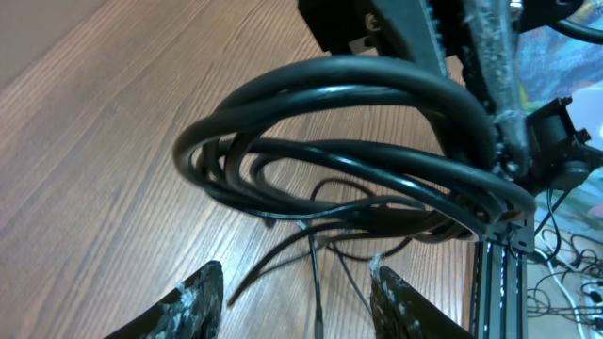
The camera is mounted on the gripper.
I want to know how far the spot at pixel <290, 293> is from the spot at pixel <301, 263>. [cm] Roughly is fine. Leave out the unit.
4
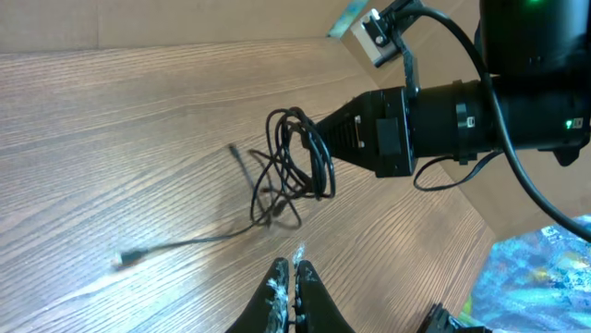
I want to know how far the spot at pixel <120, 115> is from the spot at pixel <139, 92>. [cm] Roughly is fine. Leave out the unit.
6
